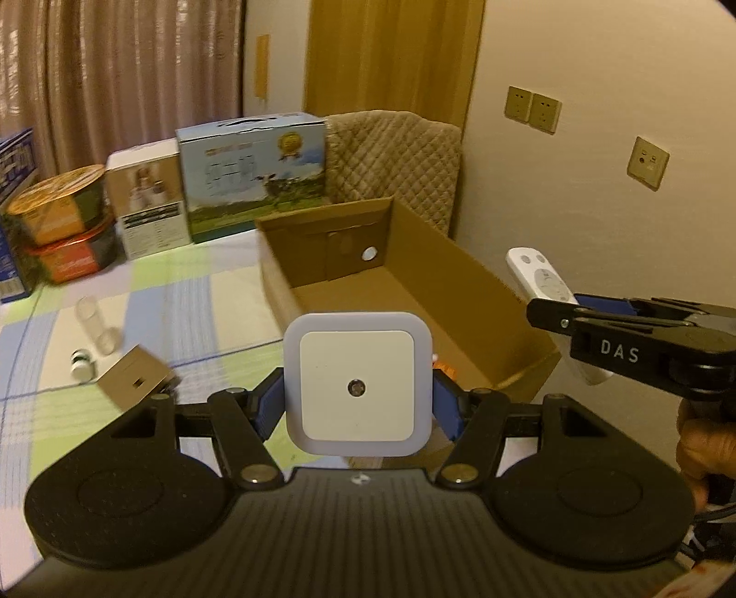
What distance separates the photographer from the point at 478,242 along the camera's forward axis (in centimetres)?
101.8

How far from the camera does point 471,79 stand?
827 mm

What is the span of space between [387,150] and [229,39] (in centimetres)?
98.5

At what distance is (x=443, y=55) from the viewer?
2.445 feet

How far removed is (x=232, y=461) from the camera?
63mm

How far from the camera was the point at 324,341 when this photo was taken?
13.9 centimetres

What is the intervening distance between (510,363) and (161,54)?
1.572 meters

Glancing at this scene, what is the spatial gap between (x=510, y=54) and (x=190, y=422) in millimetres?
1010

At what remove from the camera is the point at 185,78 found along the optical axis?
3.565 feet

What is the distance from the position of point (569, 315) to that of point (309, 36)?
74.4cm

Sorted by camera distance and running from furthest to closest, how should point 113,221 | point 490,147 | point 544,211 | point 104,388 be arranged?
1. point 490,147
2. point 544,211
3. point 113,221
4. point 104,388

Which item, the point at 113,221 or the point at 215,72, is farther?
the point at 215,72

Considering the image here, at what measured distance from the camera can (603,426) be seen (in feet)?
0.219

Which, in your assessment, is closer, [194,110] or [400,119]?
[400,119]

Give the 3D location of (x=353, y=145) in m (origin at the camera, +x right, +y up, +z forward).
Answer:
(-0.015, 0.343, 0.757)

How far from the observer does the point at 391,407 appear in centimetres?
13.3

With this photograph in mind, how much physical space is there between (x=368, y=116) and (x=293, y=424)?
771mm

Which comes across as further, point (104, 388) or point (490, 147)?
point (490, 147)

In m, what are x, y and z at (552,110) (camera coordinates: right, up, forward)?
(0.470, 0.442, 0.658)

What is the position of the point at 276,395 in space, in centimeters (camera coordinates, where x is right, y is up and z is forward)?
(-3.2, -4.0, 12.6)

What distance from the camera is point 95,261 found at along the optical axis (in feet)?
1.579

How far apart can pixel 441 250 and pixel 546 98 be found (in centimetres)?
59.2

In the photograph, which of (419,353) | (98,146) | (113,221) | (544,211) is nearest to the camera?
(419,353)
